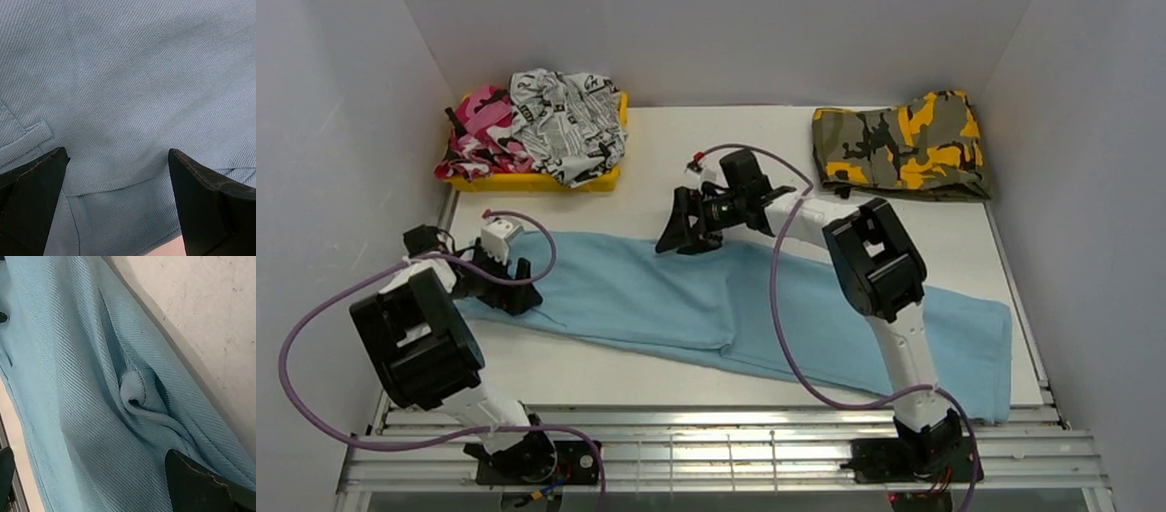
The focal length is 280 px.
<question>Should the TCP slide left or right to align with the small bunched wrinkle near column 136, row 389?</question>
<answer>Right.</answer>
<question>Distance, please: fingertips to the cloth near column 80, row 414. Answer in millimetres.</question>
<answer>26 mm.</answer>
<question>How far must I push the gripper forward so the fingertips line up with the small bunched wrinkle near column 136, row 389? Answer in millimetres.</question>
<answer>29 mm.</answer>
